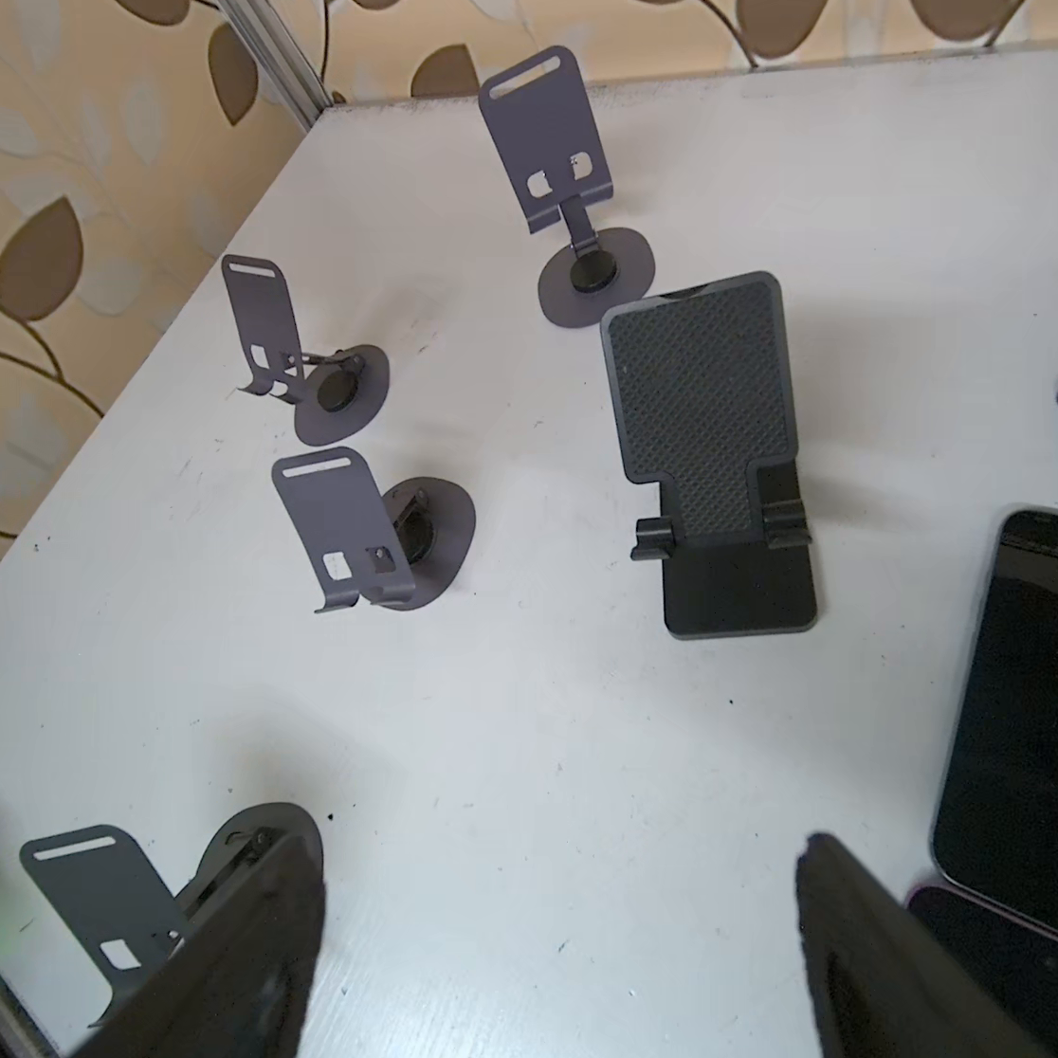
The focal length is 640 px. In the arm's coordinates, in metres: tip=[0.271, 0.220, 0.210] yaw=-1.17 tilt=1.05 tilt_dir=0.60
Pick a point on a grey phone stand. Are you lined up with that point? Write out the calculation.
Grey phone stand: at (337, 397)
Spot straight below the gripper: (719, 901)
Error right in the picture: about -0.234 m
Error up in the picture: about 0.307 m
Picture right, in the arm's axes = (cos(yaw), sin(yaw)) = (cos(-1.17), sin(-1.17)) = (0.390, -0.921)
Picture up, in the arm's axes = (-sin(yaw), cos(yaw)) = (0.921, 0.390)
Move = error right * picture right + error up * picture up = -0.234 * (0.390, -0.921) + 0.307 * (0.921, 0.390) = (0.191, 0.335) m
Target = tip + move = (0.271, 0.220) + (0.191, 0.335) = (0.462, 0.555) m
Length of the move = sqrt(0.191^2 + 0.335^2) = 0.386 m
Lined up (within 0.02 m)? 0.386 >= 0.02, so no
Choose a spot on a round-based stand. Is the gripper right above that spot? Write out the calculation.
Round-based stand: at (571, 302)
Spot straight below the gripper: (719, 901)
Error right in the picture: about -0.052 m
Error up in the picture: about 0.334 m
Picture right, in the arm's axes = (cos(yaw), sin(yaw)) = (cos(-1.17), sin(-1.17)) = (0.390, -0.921)
Picture up, in the arm's axes = (-sin(yaw), cos(yaw)) = (0.921, 0.390)
Move = error right * picture right + error up * picture up = -0.052 * (0.390, -0.921) + 0.334 * (0.921, 0.390) = (0.287, 0.178) m
Target = tip + move = (0.271, 0.220) + (0.287, 0.178) = (0.558, 0.398) m
Length of the move = sqrt(0.287^2 + 0.178^2) = 0.338 m
Lined up (within 0.02 m)? 0.338 >= 0.02, so no
